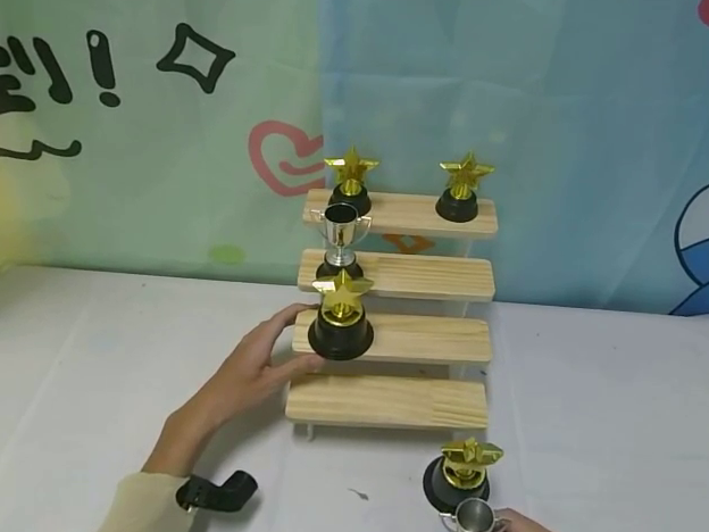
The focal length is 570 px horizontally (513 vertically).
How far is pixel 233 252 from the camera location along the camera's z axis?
2.390 feet

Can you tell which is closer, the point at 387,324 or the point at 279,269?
the point at 387,324

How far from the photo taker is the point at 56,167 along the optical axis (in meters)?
0.64

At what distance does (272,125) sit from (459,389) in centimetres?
35.9

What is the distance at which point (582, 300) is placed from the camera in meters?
0.75

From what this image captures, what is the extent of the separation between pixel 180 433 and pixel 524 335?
0.41 metres

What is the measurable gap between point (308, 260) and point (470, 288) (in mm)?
171

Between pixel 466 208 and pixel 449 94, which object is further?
pixel 466 208

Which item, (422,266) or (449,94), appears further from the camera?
(422,266)

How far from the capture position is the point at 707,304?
0.77 meters

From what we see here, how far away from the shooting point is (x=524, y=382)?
65.8cm

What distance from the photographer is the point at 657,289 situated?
0.74 m

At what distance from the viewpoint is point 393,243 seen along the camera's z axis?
69.0 cm

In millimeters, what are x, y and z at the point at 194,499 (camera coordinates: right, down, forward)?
(-135, 220, 509)

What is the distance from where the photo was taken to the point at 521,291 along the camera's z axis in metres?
0.73

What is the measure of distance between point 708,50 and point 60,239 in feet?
2.42

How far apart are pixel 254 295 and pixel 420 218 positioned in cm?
27.1

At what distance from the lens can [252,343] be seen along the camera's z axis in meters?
0.58

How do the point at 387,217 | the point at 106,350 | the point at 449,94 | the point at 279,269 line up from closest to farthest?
the point at 449,94 < the point at 387,217 < the point at 106,350 < the point at 279,269

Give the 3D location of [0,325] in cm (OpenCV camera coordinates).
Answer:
(-41.6, 7.7, 70.1)

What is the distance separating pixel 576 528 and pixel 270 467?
0.30m

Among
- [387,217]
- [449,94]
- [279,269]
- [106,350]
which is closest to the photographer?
[449,94]

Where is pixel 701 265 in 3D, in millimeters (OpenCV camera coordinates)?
(446, 0, 705)
